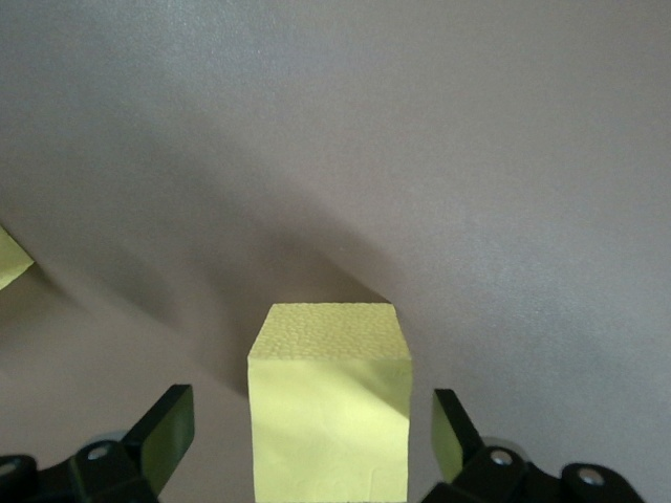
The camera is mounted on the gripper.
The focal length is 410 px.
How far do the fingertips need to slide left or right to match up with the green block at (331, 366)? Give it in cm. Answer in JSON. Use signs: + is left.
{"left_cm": -0.8}

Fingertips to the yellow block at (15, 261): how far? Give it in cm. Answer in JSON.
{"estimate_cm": 15.6}

